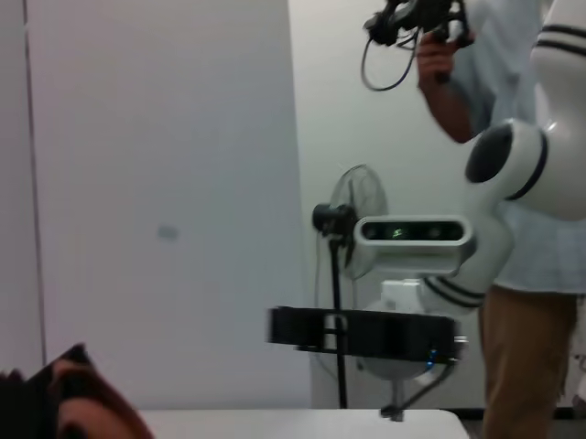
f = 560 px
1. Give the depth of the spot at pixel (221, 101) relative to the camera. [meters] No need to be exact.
0.86 meters.
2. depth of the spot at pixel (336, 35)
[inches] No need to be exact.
92 inches.
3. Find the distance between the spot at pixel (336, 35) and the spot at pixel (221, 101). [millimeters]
1632 millimeters.
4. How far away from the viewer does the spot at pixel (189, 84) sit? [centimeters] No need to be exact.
86 centimeters.
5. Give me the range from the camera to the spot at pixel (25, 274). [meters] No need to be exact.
0.84 meters.
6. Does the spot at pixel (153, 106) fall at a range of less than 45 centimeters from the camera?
No.
